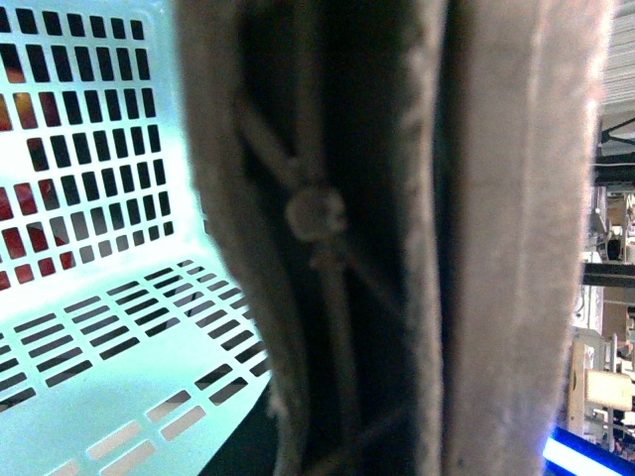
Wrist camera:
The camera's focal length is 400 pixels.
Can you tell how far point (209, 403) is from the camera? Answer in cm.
21.6
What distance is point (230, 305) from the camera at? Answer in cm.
28.2
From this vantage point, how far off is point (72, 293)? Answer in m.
0.283
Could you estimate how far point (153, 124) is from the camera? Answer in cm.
29.1
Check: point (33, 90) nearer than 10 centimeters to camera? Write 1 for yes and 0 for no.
0
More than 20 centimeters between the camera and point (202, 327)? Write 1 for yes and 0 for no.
1
